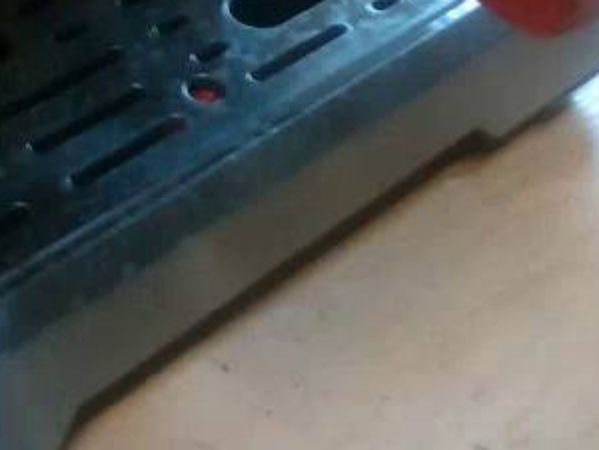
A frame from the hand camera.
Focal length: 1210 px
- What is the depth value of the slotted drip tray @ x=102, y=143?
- In camera coordinates, the slotted drip tray @ x=102, y=143 has a depth of 299 mm.
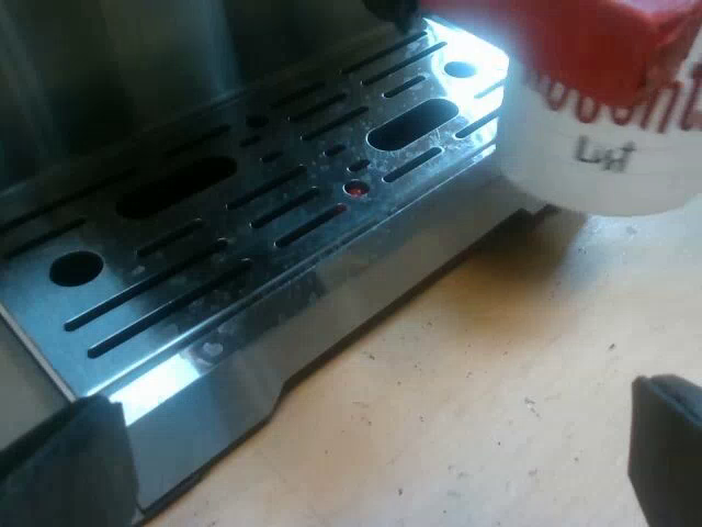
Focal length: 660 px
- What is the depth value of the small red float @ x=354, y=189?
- In camera coordinates, the small red float @ x=354, y=189 has a depth of 288 mm.
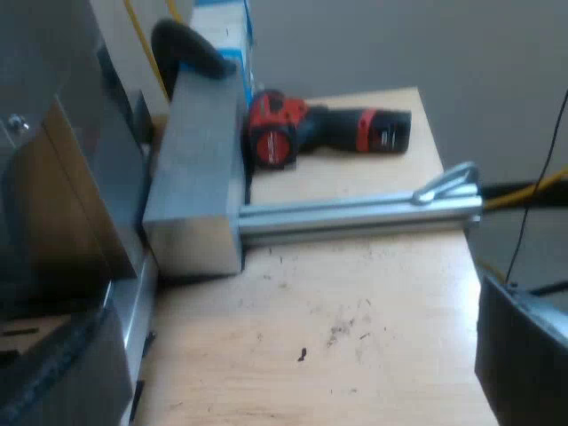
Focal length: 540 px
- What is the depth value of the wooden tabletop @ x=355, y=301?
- In camera coordinates, the wooden tabletop @ x=355, y=301 has a depth of 492 mm.
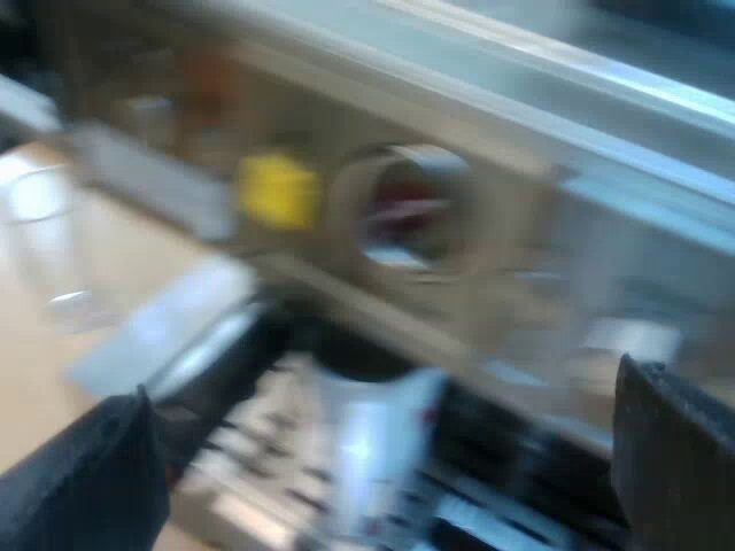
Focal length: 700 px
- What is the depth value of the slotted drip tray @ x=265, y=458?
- In camera coordinates, the slotted drip tray @ x=265, y=458 has a depth of 399 mm.
